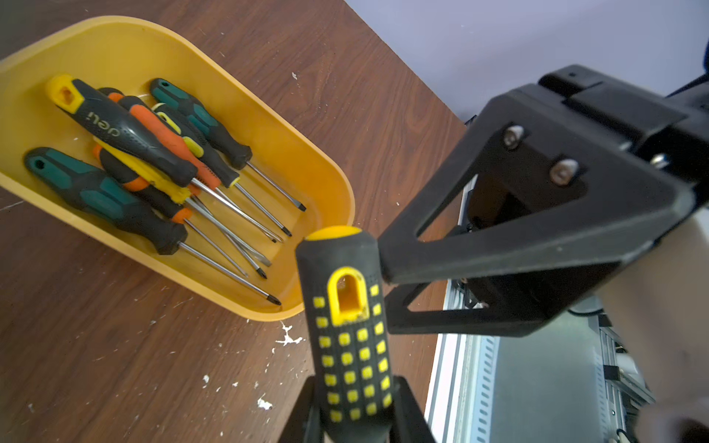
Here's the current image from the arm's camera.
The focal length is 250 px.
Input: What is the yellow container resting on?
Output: A brown wood-grain surface
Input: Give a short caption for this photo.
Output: Robot gripper holding a black-and-yellow handled tool
Input: Distance of the screwdriver @ 350,337 from the lens?
Output: about 6.6 centimetres
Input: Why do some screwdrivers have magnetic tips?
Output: A magnetic tip holds steel screws in place so they don't fall off while being driven.
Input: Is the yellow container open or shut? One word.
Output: Open
